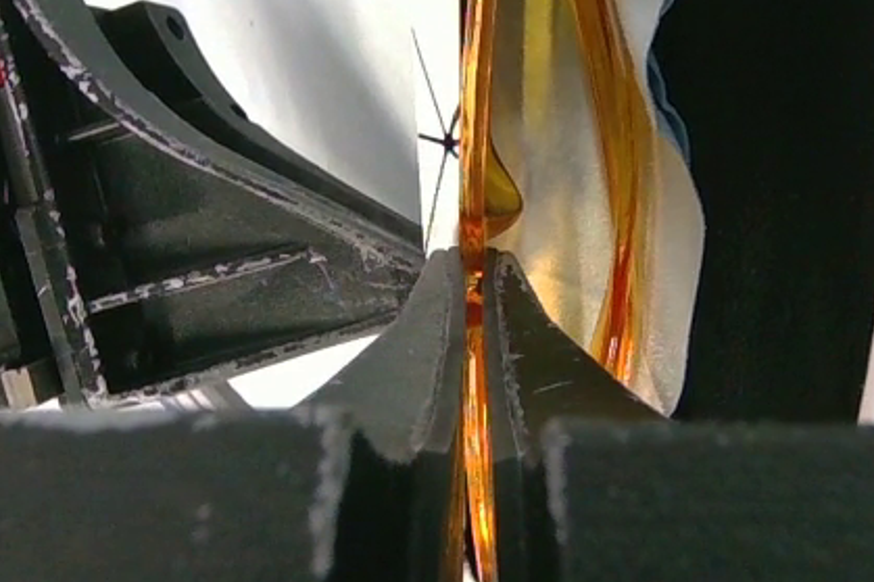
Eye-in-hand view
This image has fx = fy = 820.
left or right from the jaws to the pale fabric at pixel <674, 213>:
right
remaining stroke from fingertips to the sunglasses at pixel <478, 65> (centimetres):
2
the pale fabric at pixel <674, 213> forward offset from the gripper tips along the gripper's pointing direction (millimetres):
6
